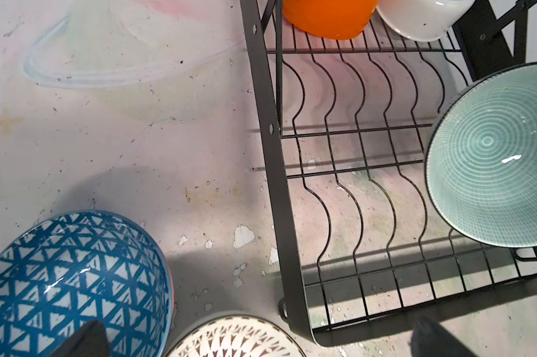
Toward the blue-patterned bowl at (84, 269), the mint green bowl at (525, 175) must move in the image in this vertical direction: down.
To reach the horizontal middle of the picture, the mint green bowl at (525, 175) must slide left.
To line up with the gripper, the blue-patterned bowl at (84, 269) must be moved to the right in this image.
